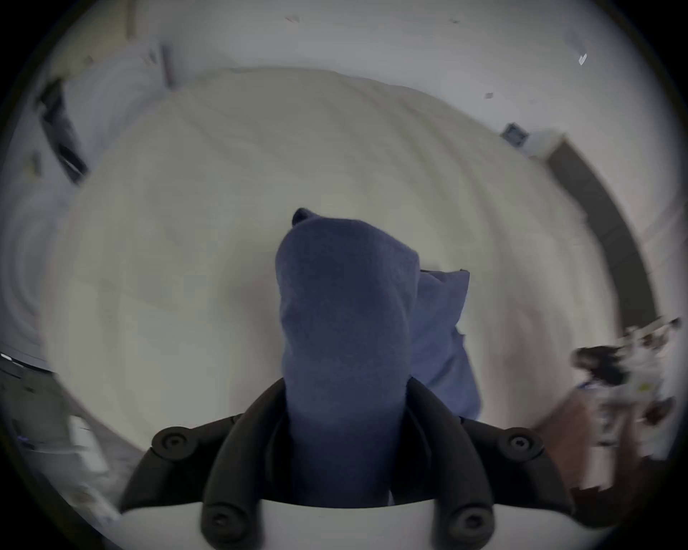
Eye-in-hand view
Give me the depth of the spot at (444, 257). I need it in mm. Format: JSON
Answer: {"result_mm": 243}
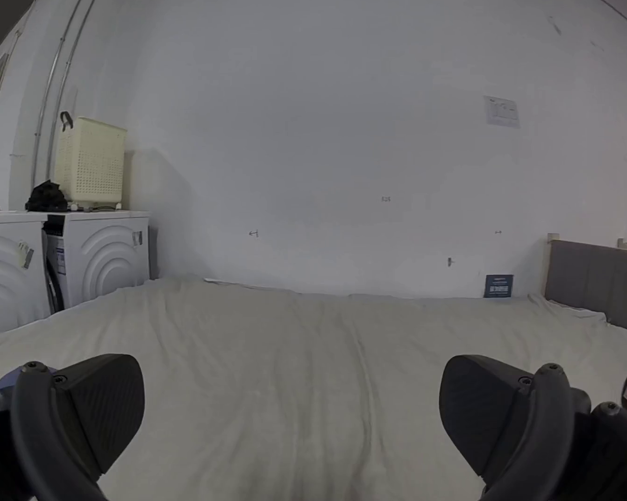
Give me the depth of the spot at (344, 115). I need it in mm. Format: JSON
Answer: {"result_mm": 1196}
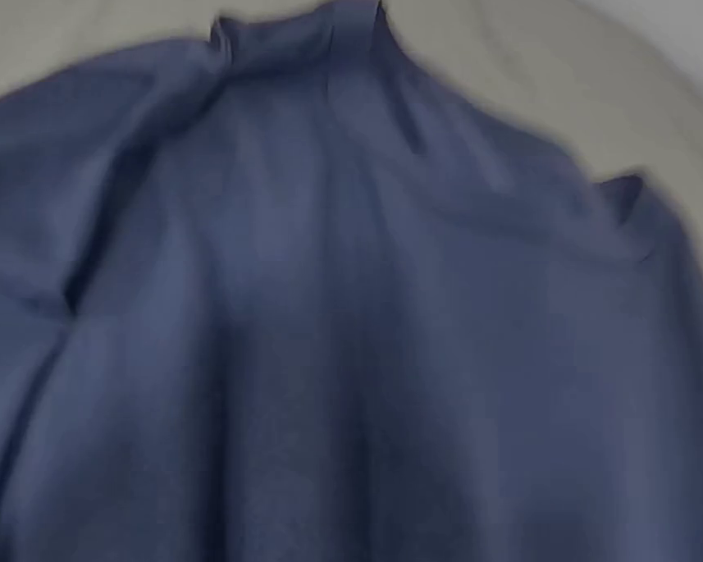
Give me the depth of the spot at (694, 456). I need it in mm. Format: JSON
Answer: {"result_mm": 114}
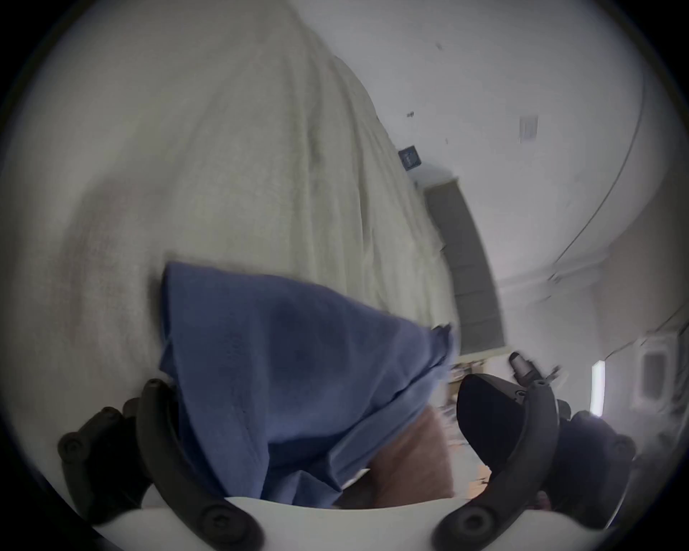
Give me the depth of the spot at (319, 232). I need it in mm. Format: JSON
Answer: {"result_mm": 159}
